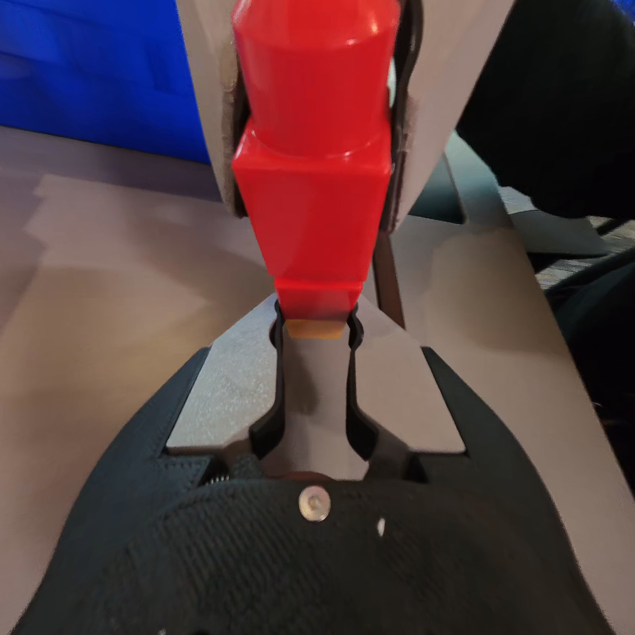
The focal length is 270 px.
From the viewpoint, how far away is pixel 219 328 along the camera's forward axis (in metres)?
0.17

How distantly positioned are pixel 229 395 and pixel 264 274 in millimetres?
130

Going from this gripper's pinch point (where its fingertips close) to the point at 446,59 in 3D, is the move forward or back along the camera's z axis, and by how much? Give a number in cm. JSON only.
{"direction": "back", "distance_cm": 10.0}

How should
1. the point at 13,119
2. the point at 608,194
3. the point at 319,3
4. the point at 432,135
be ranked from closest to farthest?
the point at 319,3, the point at 432,135, the point at 13,119, the point at 608,194

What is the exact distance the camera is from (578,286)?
443 millimetres

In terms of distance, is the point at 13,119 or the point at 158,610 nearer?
the point at 158,610

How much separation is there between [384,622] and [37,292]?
213 mm

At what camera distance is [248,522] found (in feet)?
0.15

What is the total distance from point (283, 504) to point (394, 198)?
7.0cm

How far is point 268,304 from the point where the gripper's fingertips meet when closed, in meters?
0.04

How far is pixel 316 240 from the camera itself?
0.238 feet

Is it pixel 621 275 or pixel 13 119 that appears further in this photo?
pixel 621 275

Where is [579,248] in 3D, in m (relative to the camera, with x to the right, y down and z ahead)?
(0.420, -0.111, 0.426)

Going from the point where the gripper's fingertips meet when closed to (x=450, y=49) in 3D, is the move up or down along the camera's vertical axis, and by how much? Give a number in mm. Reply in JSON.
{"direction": "up", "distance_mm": 37}

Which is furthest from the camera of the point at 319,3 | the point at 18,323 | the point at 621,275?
the point at 621,275

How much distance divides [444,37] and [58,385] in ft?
0.65

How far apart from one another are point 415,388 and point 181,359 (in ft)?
0.44

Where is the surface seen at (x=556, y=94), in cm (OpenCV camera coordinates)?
(17.3, -16.2, 19.3)

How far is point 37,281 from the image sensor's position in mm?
155

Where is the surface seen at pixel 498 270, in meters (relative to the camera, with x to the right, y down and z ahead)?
(0.176, -0.046, 0.258)

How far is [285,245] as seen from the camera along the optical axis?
76 millimetres

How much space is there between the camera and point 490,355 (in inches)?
8.33

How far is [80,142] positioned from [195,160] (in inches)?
3.23

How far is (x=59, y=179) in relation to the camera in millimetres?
186

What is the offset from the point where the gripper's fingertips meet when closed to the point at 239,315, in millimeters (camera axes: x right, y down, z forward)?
(-51, 13, 24)

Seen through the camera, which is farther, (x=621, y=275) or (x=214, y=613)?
(x=621, y=275)

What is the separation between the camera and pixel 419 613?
3.8 centimetres
